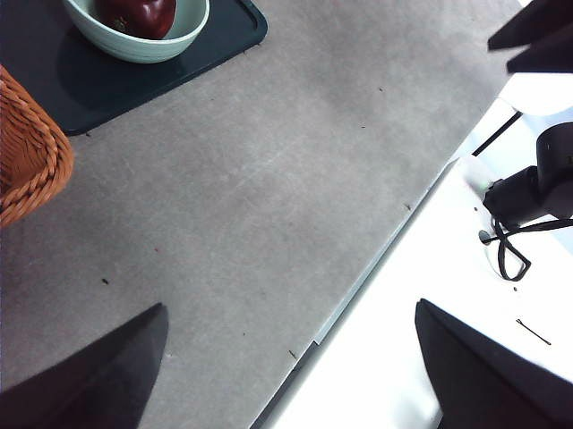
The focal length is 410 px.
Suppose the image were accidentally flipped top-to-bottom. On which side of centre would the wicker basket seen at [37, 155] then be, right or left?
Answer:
left
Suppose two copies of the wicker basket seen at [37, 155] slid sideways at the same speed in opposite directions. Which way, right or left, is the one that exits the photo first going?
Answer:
left
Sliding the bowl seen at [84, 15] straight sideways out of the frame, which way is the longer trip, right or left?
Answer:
right
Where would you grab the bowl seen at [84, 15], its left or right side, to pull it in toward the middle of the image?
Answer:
right
